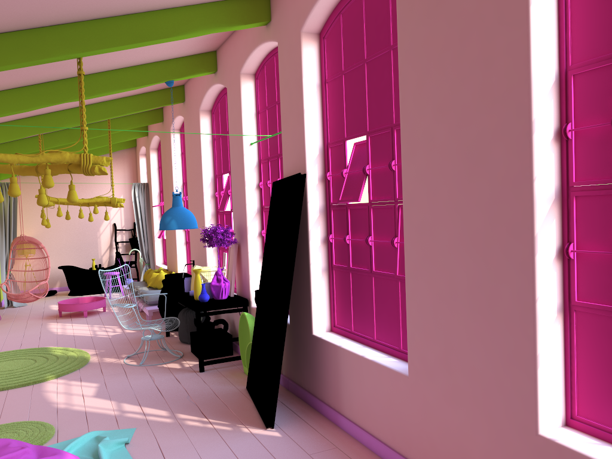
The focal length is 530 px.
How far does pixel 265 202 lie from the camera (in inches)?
257

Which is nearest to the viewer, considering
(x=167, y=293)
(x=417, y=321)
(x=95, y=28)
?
(x=417, y=321)

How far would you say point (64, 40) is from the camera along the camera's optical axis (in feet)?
15.3

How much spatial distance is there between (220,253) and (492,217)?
6.11m

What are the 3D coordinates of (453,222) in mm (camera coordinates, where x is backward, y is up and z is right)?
(-3144, 81, 874)

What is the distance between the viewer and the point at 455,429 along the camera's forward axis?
10.6 ft

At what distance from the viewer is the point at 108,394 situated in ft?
18.6

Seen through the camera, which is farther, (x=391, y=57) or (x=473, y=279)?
(x=391, y=57)

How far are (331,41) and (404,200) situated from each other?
200 cm

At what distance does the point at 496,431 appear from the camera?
9.58 ft

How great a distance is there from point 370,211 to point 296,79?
1.57 metres

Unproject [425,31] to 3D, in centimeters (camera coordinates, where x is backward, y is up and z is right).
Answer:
(-327, 126, 74)

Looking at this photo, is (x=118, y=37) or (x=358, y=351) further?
(x=118, y=37)

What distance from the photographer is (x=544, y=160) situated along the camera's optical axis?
2.63 meters

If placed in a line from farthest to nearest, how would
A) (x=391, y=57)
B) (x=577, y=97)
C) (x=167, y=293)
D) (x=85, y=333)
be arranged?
1. (x=85, y=333)
2. (x=167, y=293)
3. (x=391, y=57)
4. (x=577, y=97)

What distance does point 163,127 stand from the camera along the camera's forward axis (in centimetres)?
1103

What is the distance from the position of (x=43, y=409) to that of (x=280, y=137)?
375 centimetres

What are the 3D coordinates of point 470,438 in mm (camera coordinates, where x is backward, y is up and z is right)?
(-3113, -1191, 967)

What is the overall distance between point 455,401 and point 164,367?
435 centimetres

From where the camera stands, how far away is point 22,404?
17.9 feet

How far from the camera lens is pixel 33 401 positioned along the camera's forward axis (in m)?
5.55

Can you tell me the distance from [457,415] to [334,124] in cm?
274

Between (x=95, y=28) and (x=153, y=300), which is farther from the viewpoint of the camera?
(x=153, y=300)
